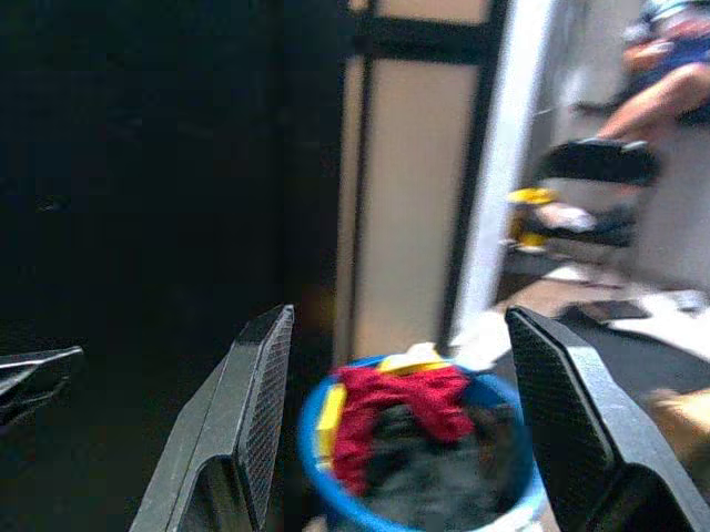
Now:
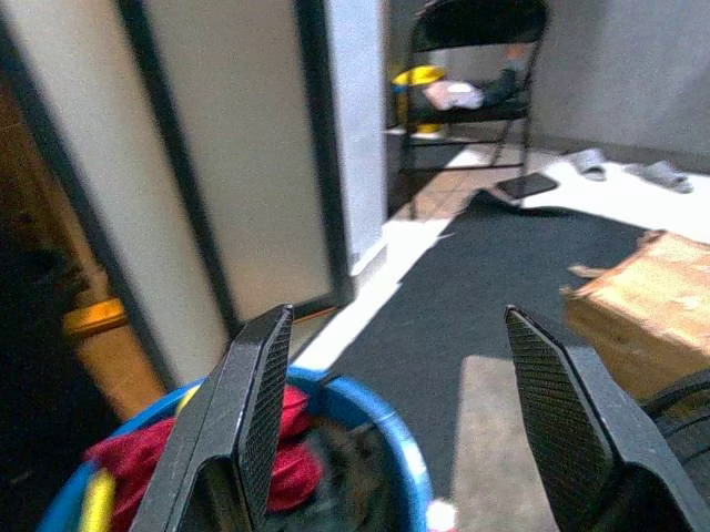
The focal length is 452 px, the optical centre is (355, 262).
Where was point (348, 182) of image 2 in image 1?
[471, 265]
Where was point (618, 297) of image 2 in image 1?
[702, 414]
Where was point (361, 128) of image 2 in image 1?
[491, 226]
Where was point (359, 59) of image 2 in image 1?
[501, 175]
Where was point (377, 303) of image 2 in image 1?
hidden
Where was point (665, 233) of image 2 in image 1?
out of view
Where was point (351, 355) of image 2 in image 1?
hidden
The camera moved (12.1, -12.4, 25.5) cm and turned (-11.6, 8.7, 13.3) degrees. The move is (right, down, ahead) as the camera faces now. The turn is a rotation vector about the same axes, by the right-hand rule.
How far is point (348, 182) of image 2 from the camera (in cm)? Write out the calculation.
Same point in image 1: (471, 265)
Lens distortion: small
Corrected for the turn = (471, 265) rotated by (11.6, -8.7, -13.3) degrees = (389, 155)
Parallax in x = 389 - 348 = 41 px
Pixels from centre = 389 - 355 = 34 px
Depth = (focal length * move right - pixels from centre * move ahead) / parallax = (452 * 12.1 - 34 * 25.5) / 41 = (5469.2 - 867) / 41 = 4602.2 / 41 = 112.2 cm
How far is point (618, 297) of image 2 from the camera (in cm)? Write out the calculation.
Same point in image 1: (702, 414)
Lens distortion: small
Corrected for the turn = (702, 414) rotated by (11.6, -8.7, -13.3) degrees = (608, 243)
Parallax in y = 243 - 297 = -54 px
Pixels from centre = 243 - 262 = -19 px
Depth = (focal length * move down - pixels from centre * move ahead) / parallax = (452 * (-12.4) - (-19) * 25.5) / (-54) = (-5604.8 - (-484.5)) / (-54) = -5120.3 / (-54) = 94.8 cm
